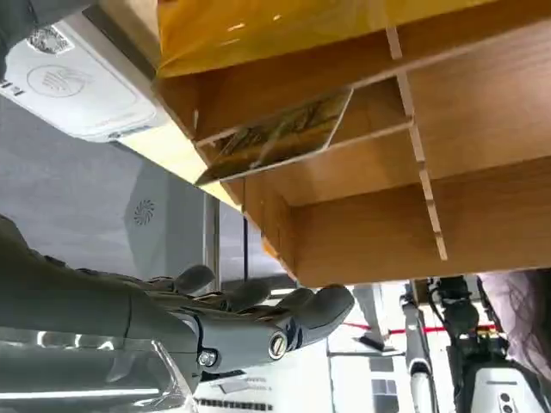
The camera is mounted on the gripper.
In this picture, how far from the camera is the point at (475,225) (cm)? About 22.8 centimetres.
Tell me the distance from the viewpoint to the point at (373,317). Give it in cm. About 336.7 centimetres.
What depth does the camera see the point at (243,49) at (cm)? About 14.9 centimetres.
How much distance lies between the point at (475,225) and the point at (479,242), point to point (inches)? About 0.4 inches.
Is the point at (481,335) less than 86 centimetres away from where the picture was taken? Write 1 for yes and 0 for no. 0
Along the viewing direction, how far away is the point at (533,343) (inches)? About 26.2 inches.
